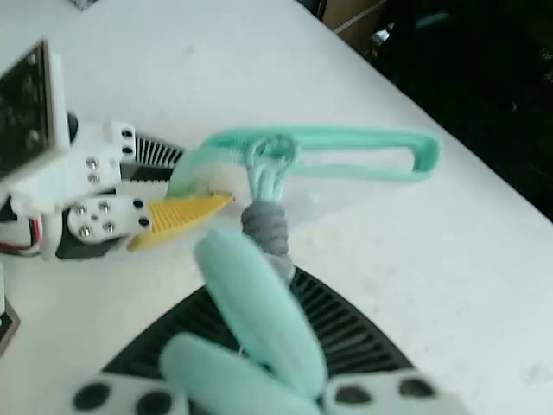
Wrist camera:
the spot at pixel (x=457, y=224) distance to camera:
46.4 centimeters.
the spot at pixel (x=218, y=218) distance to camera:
37.9 centimeters.
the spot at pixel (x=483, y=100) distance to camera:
64.7 centimeters.
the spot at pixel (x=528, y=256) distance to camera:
47.0 centimeters.
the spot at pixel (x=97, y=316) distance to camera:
31.6 centimeters.
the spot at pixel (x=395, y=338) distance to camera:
37.7 centimeters.
